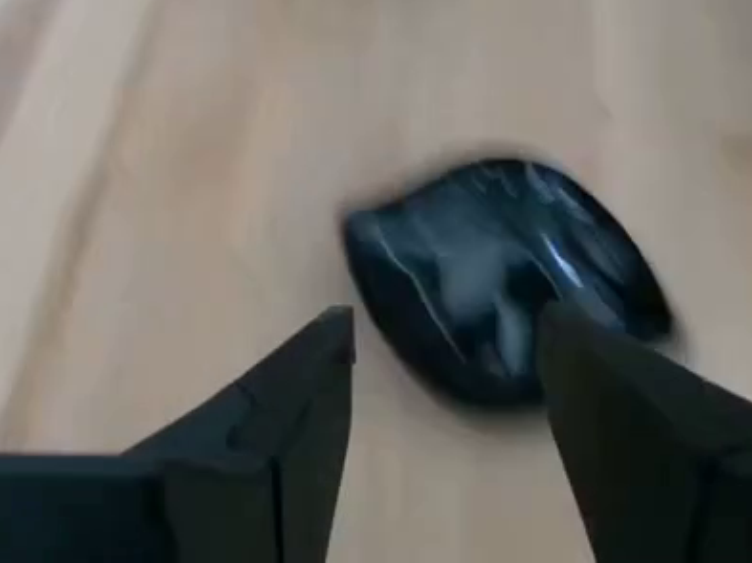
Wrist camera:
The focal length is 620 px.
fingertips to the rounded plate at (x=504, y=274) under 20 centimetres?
yes
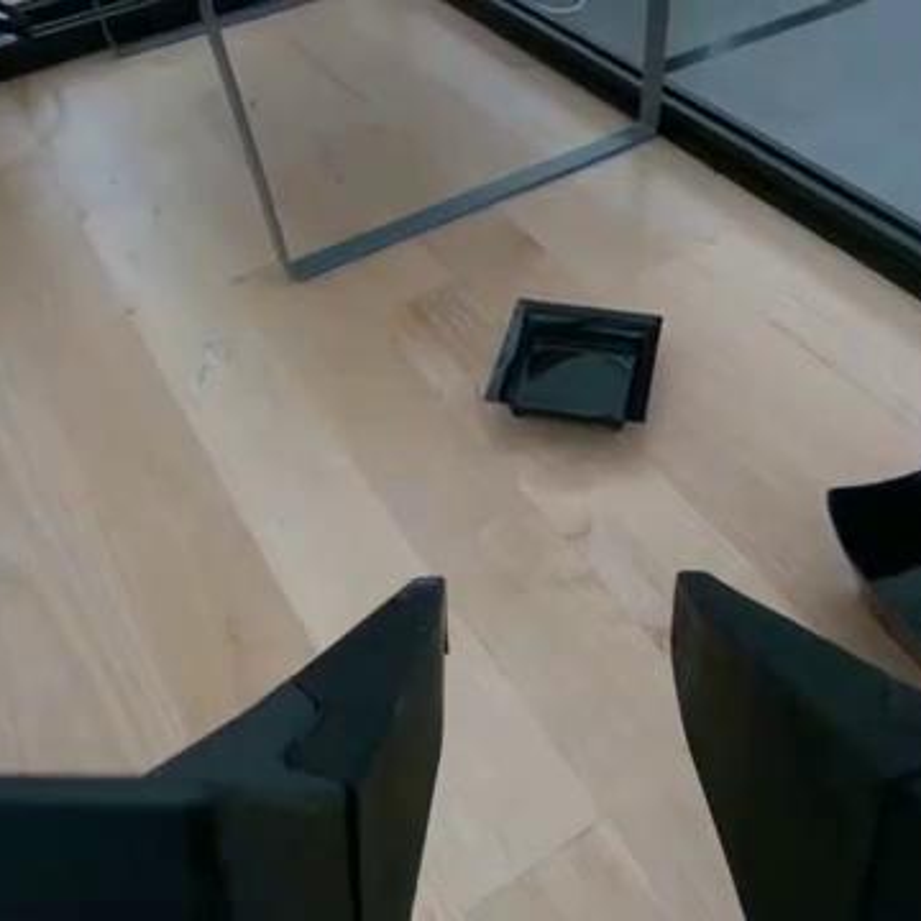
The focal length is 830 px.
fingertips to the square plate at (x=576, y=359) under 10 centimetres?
no
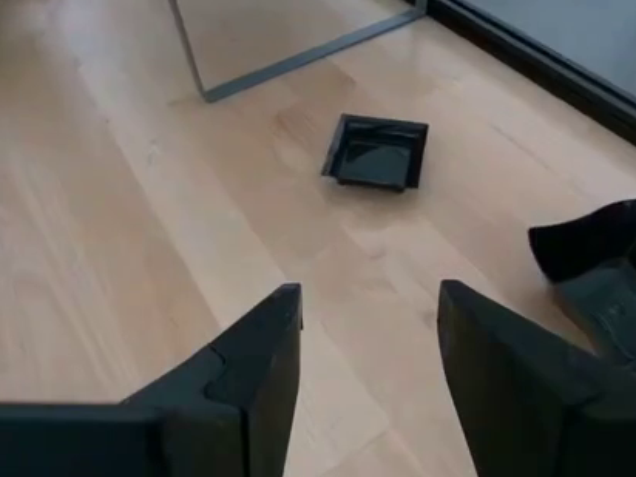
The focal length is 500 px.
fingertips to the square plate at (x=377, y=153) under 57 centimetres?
yes
